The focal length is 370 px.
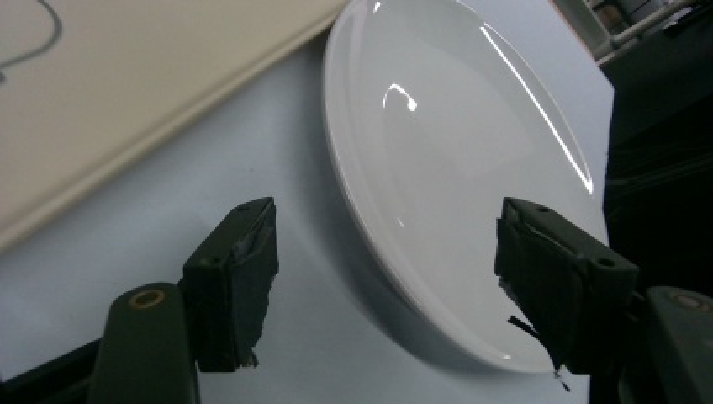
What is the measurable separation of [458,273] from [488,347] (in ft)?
0.111

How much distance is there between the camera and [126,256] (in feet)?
0.323

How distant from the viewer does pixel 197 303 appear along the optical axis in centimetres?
6.6

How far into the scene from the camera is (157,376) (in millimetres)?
48

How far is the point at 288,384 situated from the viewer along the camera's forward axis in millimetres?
112

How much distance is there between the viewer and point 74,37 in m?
0.108

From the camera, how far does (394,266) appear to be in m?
0.127

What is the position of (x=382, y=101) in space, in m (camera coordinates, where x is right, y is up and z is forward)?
(0.012, 0.046, 0.170)

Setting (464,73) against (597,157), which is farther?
(597,157)

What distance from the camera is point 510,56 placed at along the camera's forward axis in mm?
245

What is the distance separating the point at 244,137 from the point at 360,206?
0.048 metres

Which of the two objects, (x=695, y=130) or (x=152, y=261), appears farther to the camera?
(x=695, y=130)

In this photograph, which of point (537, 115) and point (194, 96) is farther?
point (537, 115)

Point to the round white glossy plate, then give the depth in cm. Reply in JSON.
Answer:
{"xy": [454, 159], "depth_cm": 19.3}

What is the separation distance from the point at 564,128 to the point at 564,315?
0.224 metres

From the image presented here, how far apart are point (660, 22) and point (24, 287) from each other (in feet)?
7.687

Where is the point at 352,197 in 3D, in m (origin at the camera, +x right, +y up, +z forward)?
(-0.001, 0.001, 0.126)

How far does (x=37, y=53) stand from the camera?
101 millimetres
